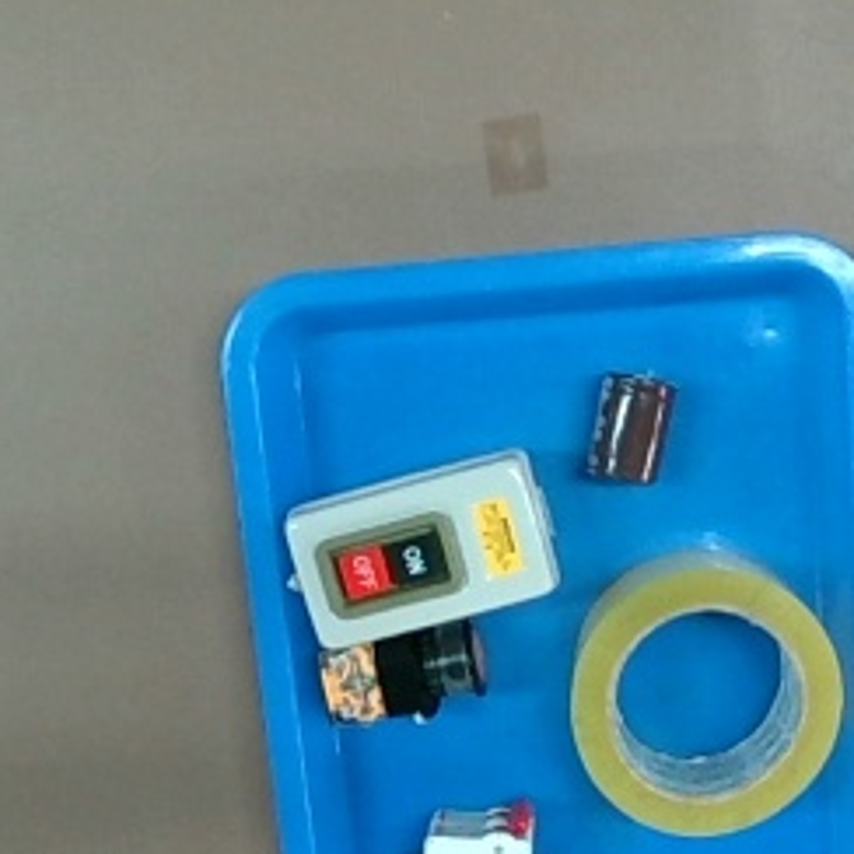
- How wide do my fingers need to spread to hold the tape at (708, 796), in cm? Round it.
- 11 cm
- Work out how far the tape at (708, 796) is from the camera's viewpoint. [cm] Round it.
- 56 cm
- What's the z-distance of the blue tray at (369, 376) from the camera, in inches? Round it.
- 22 in
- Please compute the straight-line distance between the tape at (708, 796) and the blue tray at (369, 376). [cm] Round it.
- 22 cm
